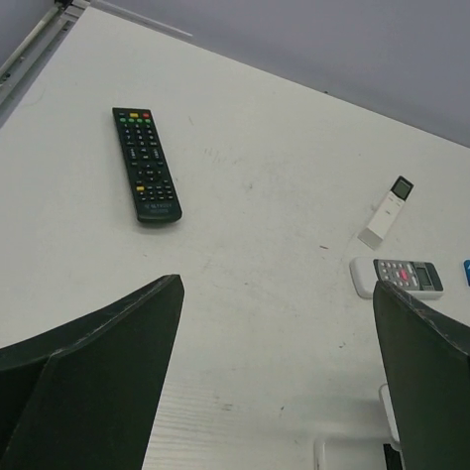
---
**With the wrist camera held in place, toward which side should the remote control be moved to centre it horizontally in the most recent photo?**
right

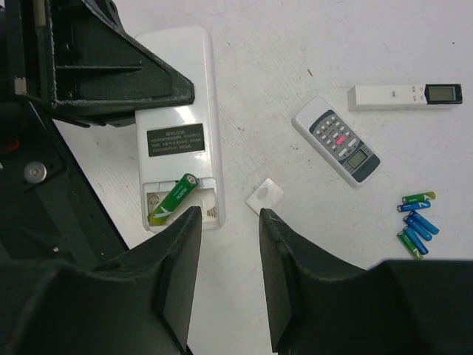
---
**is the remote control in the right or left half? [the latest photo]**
right

